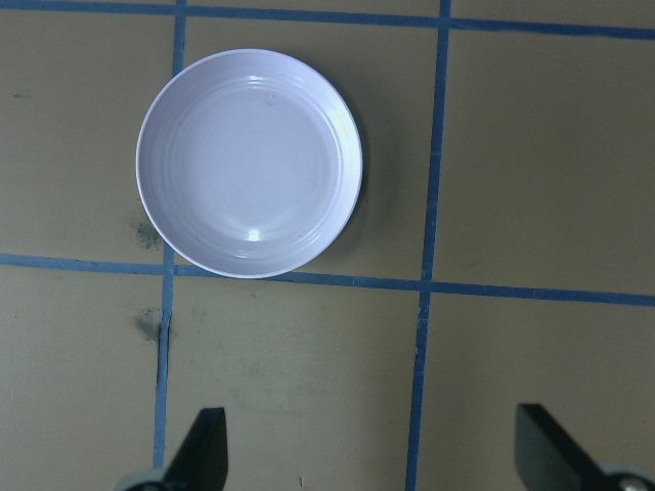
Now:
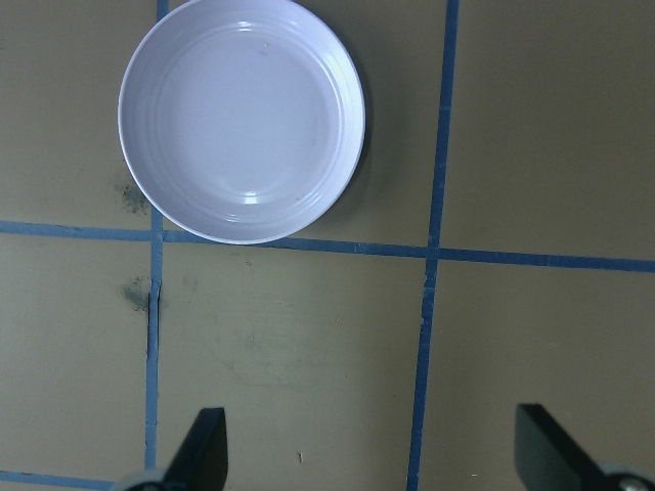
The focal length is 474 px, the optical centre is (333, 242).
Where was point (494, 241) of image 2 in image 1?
[483, 276]
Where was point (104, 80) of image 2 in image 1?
[123, 126]
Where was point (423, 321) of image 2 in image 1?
[417, 351]
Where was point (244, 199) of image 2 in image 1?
[250, 237]
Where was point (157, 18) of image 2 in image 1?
[173, 73]
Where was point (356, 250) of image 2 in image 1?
[354, 283]
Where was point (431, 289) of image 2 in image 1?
[424, 321]
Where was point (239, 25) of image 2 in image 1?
[249, 78]
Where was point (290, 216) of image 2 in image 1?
[293, 252]
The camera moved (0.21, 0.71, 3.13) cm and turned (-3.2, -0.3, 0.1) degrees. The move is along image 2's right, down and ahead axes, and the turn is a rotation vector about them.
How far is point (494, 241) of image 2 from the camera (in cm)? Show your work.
Match in image 1: (483, 276)
Lens distortion: small
Corrected for the turn = (483, 276) rotated by (3.2, 0.3, -0.1) degrees = (485, 249)
Shift in x = 485 - 494 = -9 px, too small to triangulate
Depth ~ 40.4 cm
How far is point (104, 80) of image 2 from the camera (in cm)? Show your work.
Match in image 1: (123, 126)
Lens distortion: small
Corrected for the turn = (123, 126) rotated by (3.2, 0.3, -0.1) degrees = (123, 98)
Shift in x = 123 - 104 = 19 px
Pixels from centre = 123 - 333 = -210 px
Depth = (focal length * move right - pixels from centre * move ahead) / shift = (474 * 0.21 - (-210) * 3.13) / 19 = (99.54 - (-657.3)) / 19 = 756.84 / 19 = 39.8 cm
